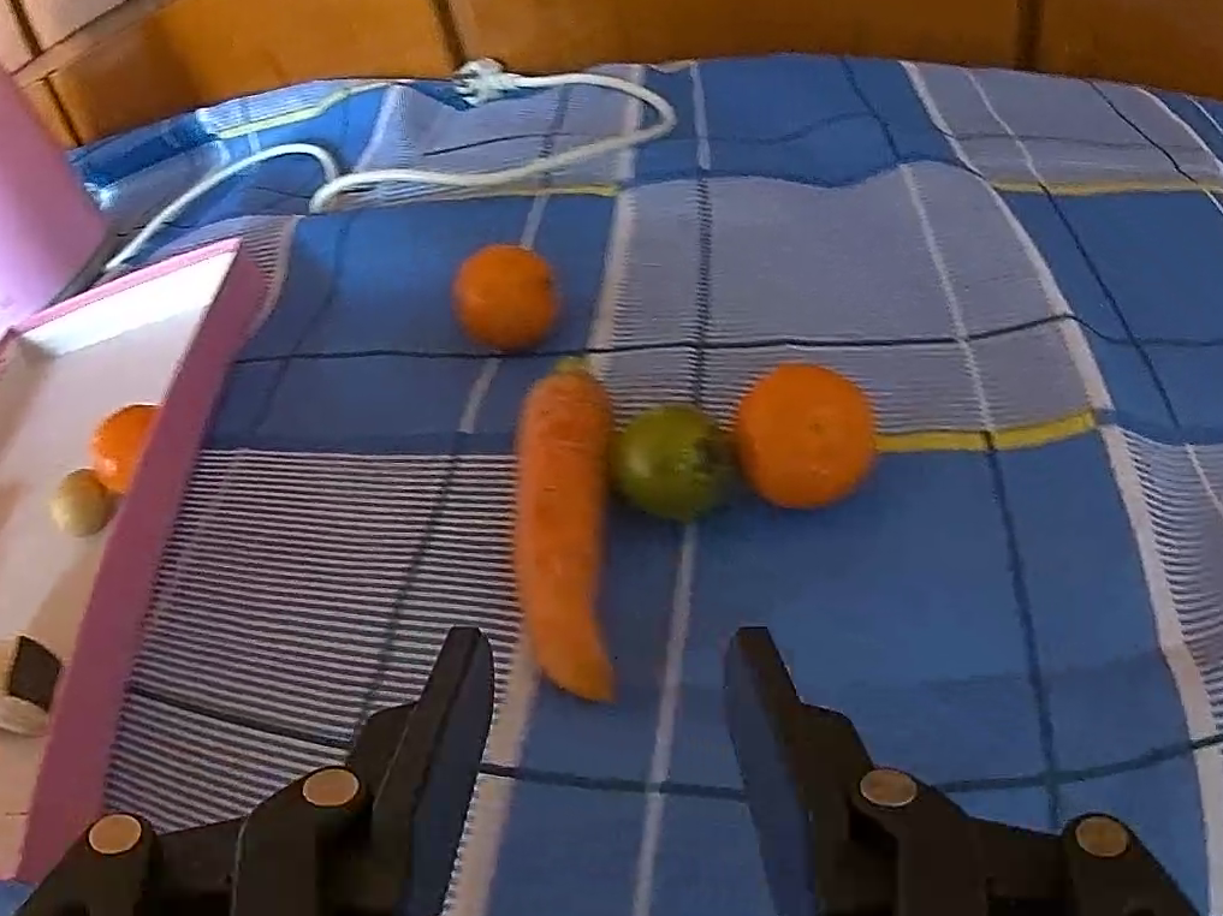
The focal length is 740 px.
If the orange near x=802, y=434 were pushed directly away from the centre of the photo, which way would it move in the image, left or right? right
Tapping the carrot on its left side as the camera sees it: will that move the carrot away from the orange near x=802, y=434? no
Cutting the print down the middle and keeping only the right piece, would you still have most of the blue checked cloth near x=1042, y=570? yes
